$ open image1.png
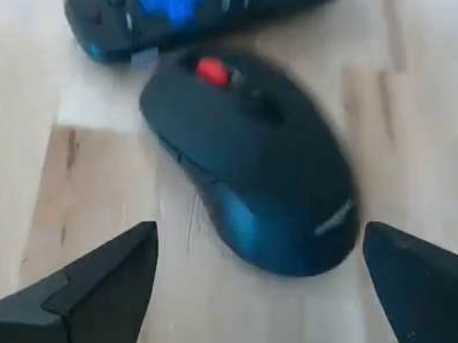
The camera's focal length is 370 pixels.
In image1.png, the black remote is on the left.
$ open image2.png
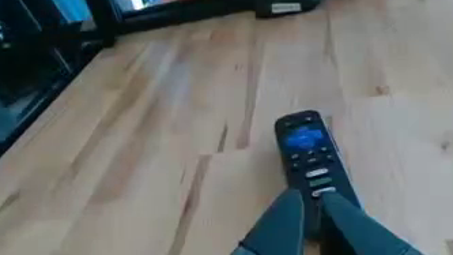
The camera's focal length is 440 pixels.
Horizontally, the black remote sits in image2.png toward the right.
